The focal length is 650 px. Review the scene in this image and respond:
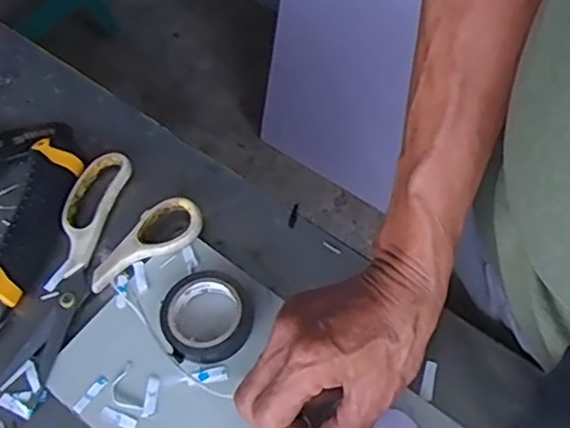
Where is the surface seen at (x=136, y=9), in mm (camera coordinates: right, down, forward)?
(-359, -496, 1593)

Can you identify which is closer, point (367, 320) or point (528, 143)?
point (528, 143)

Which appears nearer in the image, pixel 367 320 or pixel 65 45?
pixel 367 320

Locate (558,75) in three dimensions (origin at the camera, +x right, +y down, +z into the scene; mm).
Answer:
(114, -58, 264)

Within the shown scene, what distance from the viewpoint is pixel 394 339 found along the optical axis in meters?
0.349

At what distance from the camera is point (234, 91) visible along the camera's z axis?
1525 millimetres

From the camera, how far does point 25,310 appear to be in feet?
1.524

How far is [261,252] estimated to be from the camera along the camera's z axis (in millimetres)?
474

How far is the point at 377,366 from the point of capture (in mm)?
351

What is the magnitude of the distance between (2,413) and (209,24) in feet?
4.395

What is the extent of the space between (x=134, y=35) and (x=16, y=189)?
1163 mm

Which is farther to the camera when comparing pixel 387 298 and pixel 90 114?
pixel 90 114

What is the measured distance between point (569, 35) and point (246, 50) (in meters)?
1.391

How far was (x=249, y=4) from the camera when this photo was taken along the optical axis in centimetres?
168.3

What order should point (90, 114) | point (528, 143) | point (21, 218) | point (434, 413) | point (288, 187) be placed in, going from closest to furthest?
point (528, 143), point (434, 413), point (21, 218), point (90, 114), point (288, 187)

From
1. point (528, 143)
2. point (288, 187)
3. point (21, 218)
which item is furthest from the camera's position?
point (288, 187)

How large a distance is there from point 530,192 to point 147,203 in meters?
0.301

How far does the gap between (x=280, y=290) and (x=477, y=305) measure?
138 mm

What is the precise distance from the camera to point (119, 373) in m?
0.429

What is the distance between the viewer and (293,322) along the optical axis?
35.3 centimetres

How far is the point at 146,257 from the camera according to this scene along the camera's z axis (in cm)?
46.7

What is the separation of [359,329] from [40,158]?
0.298 m

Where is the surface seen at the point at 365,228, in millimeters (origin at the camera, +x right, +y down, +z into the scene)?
(163, 30, 1296)
